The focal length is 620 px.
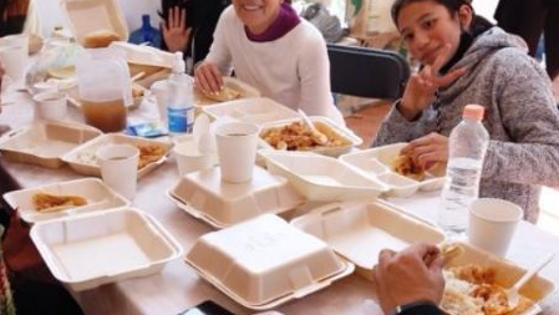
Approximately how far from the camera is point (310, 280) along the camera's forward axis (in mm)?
1094

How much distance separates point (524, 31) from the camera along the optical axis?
3448 millimetres

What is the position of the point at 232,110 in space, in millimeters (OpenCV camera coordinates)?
(-148, -153, 2141)

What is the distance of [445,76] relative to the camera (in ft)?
5.89

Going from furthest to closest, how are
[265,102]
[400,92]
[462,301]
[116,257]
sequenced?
[400,92]
[265,102]
[116,257]
[462,301]

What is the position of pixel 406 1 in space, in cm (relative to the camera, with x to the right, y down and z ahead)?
(38, -46, 185)

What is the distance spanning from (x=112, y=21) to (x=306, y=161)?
218cm

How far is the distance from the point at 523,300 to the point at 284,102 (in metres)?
1.64

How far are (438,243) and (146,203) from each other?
69 centimetres

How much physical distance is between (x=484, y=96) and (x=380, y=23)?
3.10 m

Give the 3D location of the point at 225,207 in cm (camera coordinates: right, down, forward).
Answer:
(-11, 11, 135)

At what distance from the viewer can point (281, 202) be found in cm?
141

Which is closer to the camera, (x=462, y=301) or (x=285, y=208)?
(x=462, y=301)

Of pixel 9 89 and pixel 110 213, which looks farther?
pixel 9 89

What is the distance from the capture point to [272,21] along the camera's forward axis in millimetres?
2546

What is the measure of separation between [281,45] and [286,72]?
107mm

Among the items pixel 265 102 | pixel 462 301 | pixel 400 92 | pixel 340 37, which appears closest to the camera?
pixel 462 301

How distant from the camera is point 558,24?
352cm

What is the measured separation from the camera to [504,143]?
5.14 feet

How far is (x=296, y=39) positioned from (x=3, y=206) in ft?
3.90

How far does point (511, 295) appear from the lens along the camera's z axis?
1058mm

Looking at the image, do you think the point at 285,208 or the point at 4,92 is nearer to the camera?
the point at 285,208

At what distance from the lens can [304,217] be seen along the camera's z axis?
1.29m
